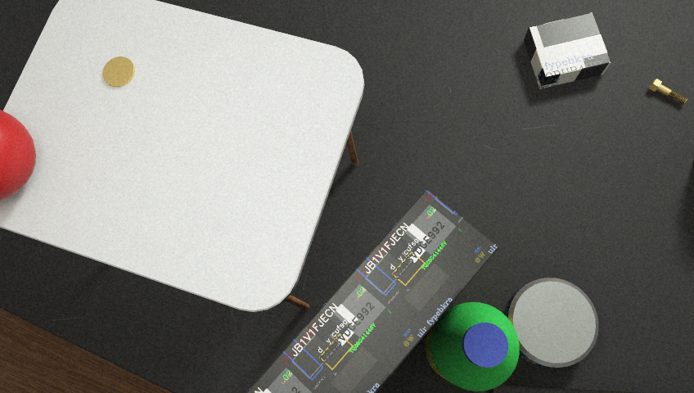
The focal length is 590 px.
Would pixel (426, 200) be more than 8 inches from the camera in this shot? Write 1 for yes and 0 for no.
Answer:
1
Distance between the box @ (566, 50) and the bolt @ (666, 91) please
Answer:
Looks like 4.6 inches.
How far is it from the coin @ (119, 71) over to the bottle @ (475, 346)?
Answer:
It's about 13.3 inches.
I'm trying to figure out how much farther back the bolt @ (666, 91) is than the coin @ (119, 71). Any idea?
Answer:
The bolt @ (666, 91) is 7.1 inches farther back.
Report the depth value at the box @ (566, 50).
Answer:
About 25.3 inches.
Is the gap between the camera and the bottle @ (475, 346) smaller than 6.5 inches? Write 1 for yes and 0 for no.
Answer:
0
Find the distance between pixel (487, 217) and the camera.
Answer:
Depth: 25.0 inches.
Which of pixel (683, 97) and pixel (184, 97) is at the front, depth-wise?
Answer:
pixel (184, 97)
